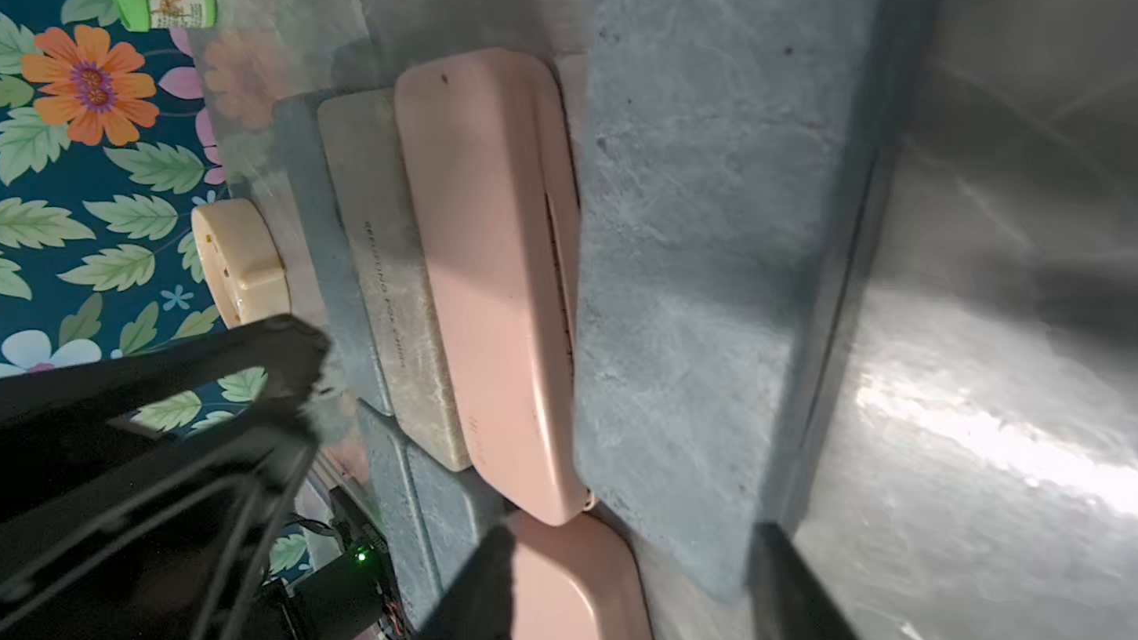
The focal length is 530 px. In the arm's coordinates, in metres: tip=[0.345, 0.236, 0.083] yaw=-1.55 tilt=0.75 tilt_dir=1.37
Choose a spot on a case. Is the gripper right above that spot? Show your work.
Case: pixel (721, 204)
Going straight down, the gripper lands at: (729, 445)
Offset right in the image ~ -0.005 m
Offset up in the image ~ 0.053 m
Image right, in the arm's axes = (cos(yaw), sin(yaw)) = (cos(-1.55), sin(-1.55)) = (0.021, -1.000)
Image up, in the arm's axes = (-sin(yaw), cos(yaw)) = (1.000, 0.021)
Move = offset right * image right + offset up * image up = -0.005 * (0.021, -1.000) + 0.053 * (1.000, 0.021) = (0.053, 0.006) m
Target = tip + move = (0.345, 0.236) + (0.053, 0.006) = (0.398, 0.242) m
Length of the move = sqrt(0.053**2 + 0.006**2) = 0.053 m
Lined up (within 0.02 m)? 0.053 >= 0.02, so no
